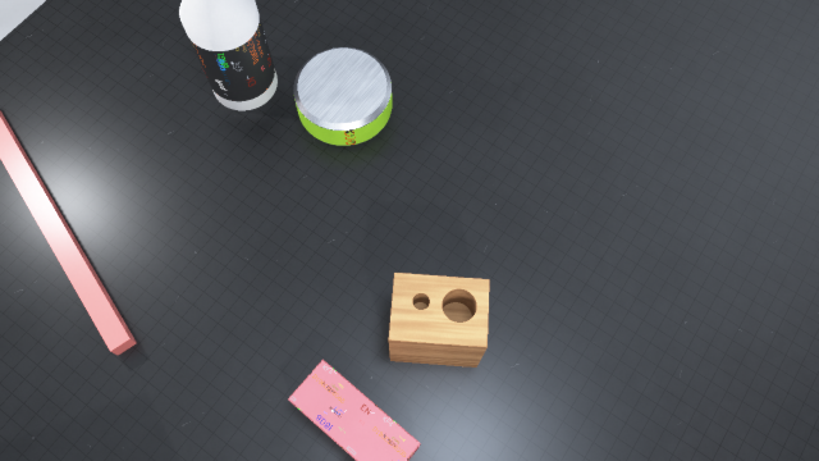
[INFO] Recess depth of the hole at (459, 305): 3.4 cm
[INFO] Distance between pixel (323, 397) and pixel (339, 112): 23.7 cm
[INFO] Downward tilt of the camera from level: 68°
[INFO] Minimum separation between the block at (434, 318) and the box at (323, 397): 3.5 cm
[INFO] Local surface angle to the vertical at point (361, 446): 90°
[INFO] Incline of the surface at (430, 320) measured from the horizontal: 0°
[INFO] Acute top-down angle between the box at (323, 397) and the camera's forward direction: 52°
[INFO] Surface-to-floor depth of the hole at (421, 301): 2.3 cm
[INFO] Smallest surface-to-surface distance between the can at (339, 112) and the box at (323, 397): 19.3 cm
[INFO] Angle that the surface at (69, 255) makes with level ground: 0°
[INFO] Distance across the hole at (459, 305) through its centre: 2.4 cm
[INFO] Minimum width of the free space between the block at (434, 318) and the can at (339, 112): 14.6 cm
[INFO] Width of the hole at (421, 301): 1.2 cm
